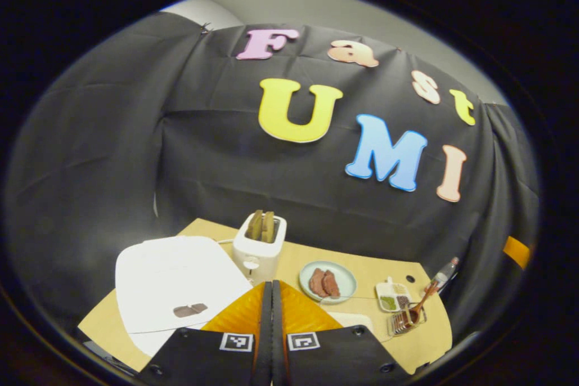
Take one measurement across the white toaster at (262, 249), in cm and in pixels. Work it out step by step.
True size ≈ 13.5 cm
Opposite edges: (232, 242), (279, 254)
Apparent size = √((279 − 232)² + (254 − 242)²) = 49 px
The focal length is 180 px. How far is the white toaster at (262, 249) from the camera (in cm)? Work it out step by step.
Distance from the camera = focal length × true size ÷ apparent size = 180 × 13.5 ÷ 49 = 49.6 cm
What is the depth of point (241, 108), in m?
0.689
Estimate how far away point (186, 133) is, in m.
0.770
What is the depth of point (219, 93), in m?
0.674
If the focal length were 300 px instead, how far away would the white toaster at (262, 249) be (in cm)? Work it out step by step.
Distance from the camera = focal length × true size ÷ apparent size = 300 × 13.5 ÷ 49 = 82.7 cm
